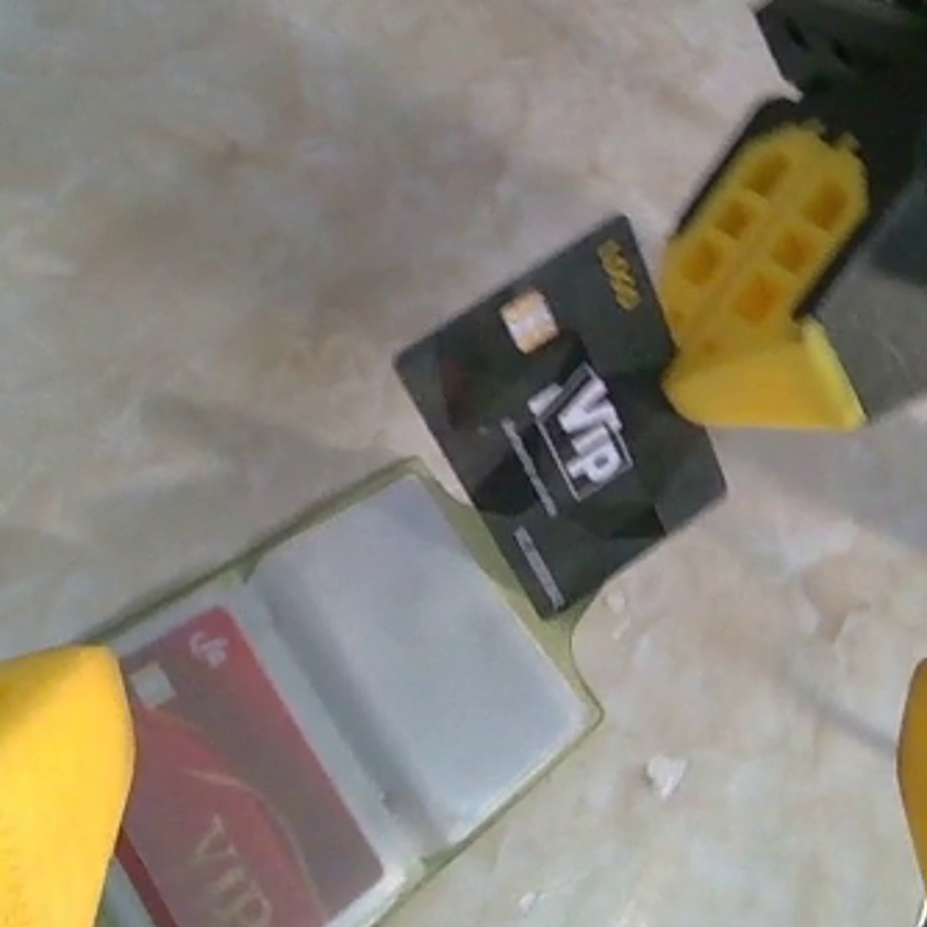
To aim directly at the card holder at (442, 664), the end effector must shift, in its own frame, down.
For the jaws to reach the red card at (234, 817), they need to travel 72 millimetres to the left, 168 millimetres down and 125 millimetres forward.
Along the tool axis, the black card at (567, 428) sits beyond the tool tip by 122 millimetres.
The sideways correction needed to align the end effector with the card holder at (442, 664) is 21 millimetres to the left.
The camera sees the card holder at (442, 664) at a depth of 329 millimetres.
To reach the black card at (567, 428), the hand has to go right.
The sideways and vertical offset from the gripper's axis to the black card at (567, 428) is 11 millimetres to the right and 48 millimetres down.
